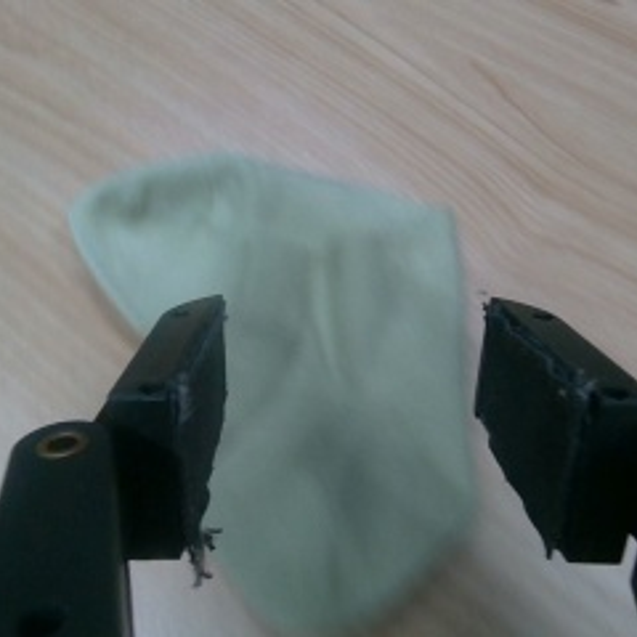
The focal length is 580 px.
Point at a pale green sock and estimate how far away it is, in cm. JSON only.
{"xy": [341, 481], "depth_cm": 14.3}
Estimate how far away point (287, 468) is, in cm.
14.4
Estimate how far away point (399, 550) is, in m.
0.138
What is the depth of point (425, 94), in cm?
19.4
